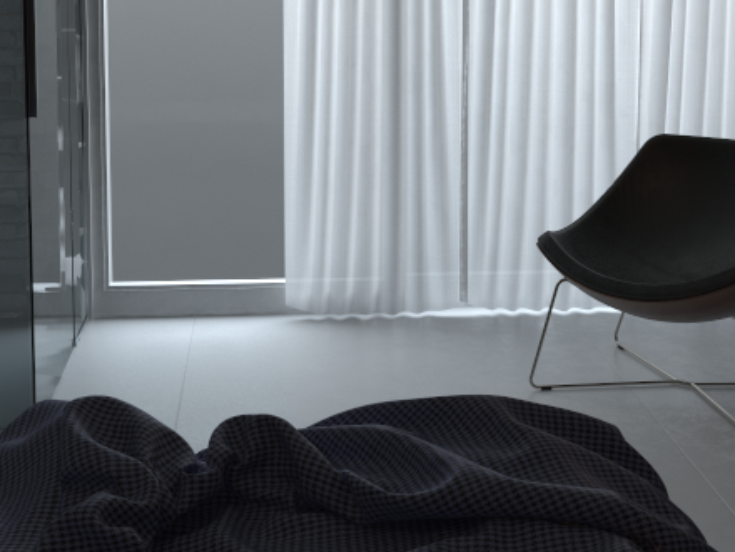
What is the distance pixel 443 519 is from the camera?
192 cm

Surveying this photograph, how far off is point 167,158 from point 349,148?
635 mm

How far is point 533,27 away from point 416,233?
2.65 feet

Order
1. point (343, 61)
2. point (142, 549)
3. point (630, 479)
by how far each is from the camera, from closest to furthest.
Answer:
1. point (142, 549)
2. point (630, 479)
3. point (343, 61)

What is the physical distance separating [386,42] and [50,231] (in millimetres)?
1366

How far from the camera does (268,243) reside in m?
5.18

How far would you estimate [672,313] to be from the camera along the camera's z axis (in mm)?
3973

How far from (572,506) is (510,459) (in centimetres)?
20

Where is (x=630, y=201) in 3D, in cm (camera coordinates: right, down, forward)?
(82, -23, 454)

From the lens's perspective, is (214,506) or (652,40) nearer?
(214,506)

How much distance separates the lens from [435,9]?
4871 millimetres

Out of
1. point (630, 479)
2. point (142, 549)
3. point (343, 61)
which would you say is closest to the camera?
point (142, 549)

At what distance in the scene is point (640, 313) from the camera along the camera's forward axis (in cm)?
404

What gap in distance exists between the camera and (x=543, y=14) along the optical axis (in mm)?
4940

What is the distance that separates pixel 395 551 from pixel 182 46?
11.1ft

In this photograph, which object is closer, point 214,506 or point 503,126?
point 214,506

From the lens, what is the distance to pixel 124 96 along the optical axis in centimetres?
503

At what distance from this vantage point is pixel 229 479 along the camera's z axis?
6.60 feet

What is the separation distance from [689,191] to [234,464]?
111 inches

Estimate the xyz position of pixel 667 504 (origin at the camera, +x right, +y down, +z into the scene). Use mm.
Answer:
(404, 305, 2005)

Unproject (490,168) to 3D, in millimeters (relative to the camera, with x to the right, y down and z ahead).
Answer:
(424, -373, 5071)

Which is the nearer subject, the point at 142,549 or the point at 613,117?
the point at 142,549

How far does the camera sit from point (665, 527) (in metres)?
1.80
